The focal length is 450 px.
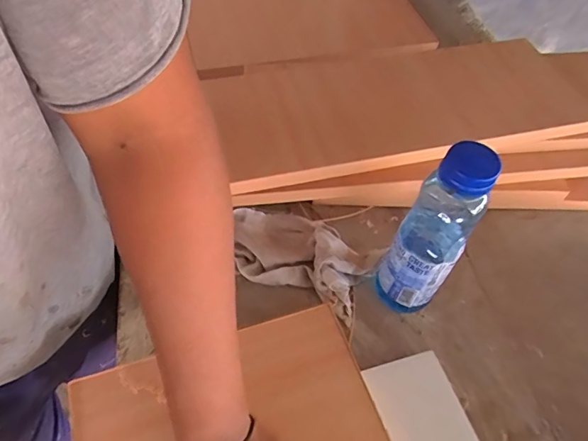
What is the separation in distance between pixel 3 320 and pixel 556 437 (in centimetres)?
48.4

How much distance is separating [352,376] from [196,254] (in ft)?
0.672

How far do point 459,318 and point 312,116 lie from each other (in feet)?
0.906

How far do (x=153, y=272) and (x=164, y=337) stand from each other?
1.81 inches

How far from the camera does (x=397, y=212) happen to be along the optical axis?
1.885ft

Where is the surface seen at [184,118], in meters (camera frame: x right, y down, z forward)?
(-0.060, -0.056, 0.243)

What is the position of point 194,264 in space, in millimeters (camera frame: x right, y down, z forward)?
(-59, 26, 266)

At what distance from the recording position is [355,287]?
49.7 centimetres

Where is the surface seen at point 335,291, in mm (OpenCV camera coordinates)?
(44, 75, 474)

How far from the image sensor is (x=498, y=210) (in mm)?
568

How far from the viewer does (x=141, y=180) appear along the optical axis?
25.1 centimetres

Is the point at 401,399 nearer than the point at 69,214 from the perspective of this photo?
No

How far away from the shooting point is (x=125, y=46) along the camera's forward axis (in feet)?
0.696

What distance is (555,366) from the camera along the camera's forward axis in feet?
1.501

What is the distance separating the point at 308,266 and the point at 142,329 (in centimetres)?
18.3

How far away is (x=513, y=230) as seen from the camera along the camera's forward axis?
1.846ft

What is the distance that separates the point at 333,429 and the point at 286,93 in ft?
1.186

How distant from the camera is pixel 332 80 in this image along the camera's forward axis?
0.567 m

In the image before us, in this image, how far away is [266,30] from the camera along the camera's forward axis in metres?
0.794

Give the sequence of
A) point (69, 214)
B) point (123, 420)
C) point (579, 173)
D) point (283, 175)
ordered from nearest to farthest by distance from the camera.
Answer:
point (69, 214) → point (123, 420) → point (283, 175) → point (579, 173)

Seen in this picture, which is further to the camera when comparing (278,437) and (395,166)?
(395,166)

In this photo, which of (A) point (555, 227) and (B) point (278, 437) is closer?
(B) point (278, 437)

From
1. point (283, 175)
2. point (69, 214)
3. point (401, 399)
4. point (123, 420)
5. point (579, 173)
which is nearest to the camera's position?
point (69, 214)
